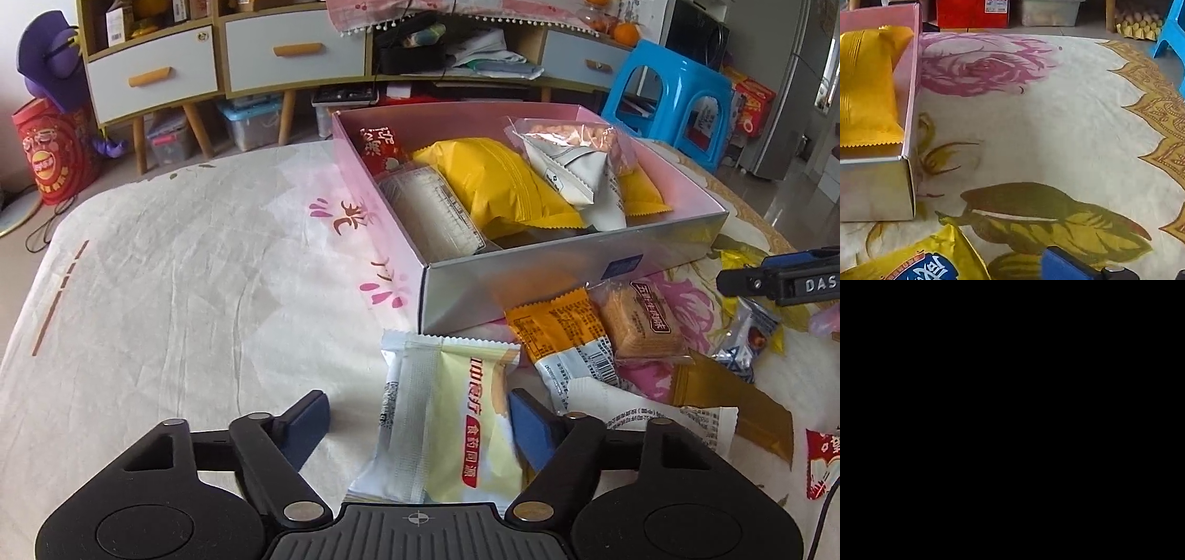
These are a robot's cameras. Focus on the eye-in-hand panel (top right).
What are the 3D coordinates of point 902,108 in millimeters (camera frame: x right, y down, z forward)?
(-72, -22, 228)

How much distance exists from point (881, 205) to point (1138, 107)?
0.225 metres

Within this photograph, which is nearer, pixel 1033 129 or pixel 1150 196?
pixel 1150 196

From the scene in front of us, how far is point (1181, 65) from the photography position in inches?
43.19

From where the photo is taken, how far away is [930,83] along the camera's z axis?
0.279 m

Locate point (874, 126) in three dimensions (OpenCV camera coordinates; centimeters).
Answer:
(-8.3, -0.9, 20.3)

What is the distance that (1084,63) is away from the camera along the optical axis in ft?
1.100

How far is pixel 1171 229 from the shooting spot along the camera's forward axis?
19.8 centimetres

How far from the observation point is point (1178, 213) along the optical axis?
20.9 centimetres

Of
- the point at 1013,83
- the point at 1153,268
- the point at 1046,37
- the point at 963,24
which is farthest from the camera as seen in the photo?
the point at 963,24

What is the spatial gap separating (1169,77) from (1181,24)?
186mm

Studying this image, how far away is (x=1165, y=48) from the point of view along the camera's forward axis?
1.128m

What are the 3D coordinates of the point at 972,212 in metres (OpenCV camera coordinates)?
(-0.022, 0.040, 0.192)

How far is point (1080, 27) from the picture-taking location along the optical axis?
1181 mm

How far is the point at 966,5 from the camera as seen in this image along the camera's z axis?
3.384ft

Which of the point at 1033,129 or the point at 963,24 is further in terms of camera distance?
the point at 963,24

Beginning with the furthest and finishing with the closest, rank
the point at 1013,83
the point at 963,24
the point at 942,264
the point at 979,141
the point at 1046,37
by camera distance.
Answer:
1. the point at 963,24
2. the point at 1046,37
3. the point at 1013,83
4. the point at 979,141
5. the point at 942,264

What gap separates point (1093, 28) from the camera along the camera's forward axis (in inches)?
46.75

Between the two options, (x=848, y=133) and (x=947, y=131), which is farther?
(x=947, y=131)

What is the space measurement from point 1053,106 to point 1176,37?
2.912 ft

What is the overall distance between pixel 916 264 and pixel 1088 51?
0.947 feet

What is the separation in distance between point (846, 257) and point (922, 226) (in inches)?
1.72

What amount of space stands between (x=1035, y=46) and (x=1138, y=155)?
0.162 metres
